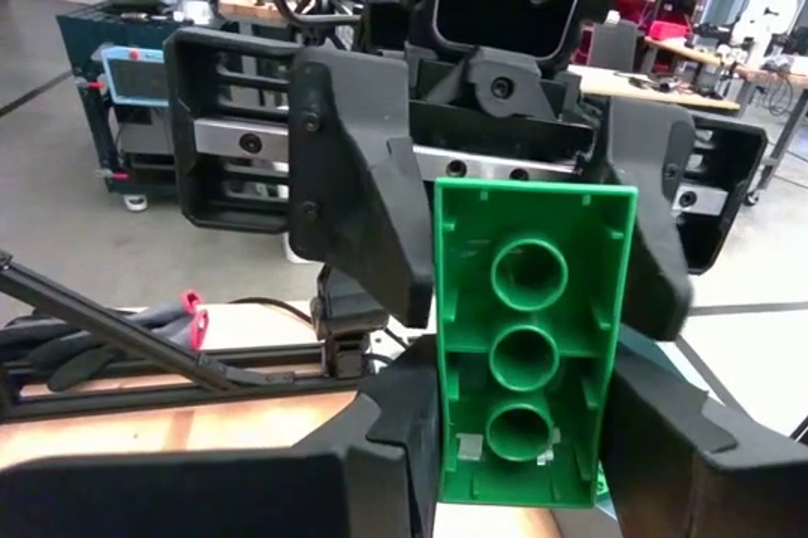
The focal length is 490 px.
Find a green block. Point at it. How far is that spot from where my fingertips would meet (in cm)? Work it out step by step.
Where the fingertips would meet: at (523, 355), depth ≈ 10.9 cm
Green block: at (534, 238), depth ≈ 8.2 cm
Forward = object depth − fingertip depth = 8.2 − 10.9 = -2.7 cm
Right of the fingertips ≈ -0.1 cm
Down from the fingertips ≈ -2.4 cm
Total distance = √(forward² + right² + down²) = √((-2.7)² + (-0.1)² + (-2.4)²) = 3.6 cm
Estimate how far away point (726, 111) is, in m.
3.272
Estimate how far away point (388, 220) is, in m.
0.094
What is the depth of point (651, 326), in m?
0.094
